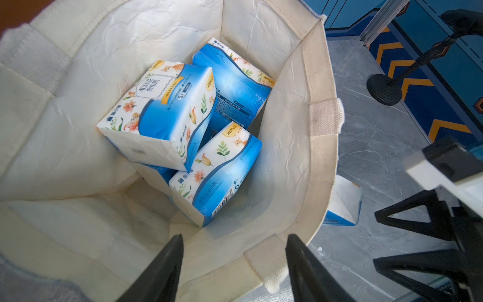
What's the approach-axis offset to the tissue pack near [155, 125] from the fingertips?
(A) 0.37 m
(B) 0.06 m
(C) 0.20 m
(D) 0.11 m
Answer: (D) 0.11 m
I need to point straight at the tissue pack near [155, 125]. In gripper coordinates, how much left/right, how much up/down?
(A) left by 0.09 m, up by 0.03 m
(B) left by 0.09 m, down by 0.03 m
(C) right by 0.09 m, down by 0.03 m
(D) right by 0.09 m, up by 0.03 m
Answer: (A) left by 0.09 m, up by 0.03 m
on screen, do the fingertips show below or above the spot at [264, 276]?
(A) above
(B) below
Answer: (A) above
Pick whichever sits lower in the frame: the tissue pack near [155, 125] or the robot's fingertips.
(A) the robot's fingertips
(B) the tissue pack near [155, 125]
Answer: (A) the robot's fingertips
